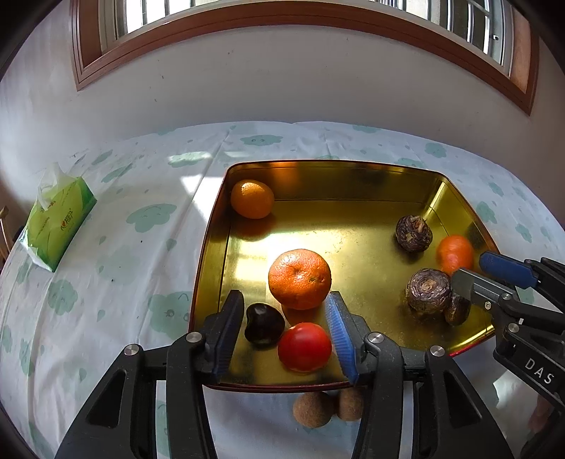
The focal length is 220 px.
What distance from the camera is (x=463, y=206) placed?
0.162 metres

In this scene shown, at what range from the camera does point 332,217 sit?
21.0cm

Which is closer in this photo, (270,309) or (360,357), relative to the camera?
(360,357)

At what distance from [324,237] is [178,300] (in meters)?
0.136

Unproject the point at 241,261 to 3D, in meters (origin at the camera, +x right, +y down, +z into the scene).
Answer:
(-0.036, 0.019, 0.177)

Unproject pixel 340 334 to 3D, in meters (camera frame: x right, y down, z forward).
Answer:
(0.025, 0.042, 0.086)

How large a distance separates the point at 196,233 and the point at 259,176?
8.1cm

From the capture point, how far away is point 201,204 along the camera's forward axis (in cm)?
22.6

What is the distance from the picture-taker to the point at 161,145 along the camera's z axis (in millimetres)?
337

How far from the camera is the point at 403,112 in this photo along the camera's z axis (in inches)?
16.91

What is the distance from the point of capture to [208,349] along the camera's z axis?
7.0 centimetres

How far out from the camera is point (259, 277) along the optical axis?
168 millimetres

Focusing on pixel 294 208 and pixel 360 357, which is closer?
pixel 360 357

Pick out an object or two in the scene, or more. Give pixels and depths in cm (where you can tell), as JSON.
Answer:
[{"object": "large orange", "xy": [299, 278], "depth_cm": 13.1}, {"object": "dark plum", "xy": [264, 324], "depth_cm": 12.3}, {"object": "gold tray", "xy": [353, 177], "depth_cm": 20.3}, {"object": "red tomato", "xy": [304, 346], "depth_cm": 11.0}, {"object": "green tissue pack", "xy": [58, 221]}]

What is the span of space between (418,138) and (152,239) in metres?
0.498

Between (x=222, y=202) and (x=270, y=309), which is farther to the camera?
(x=222, y=202)

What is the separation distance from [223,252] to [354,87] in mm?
487

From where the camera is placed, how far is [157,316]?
0.142 meters
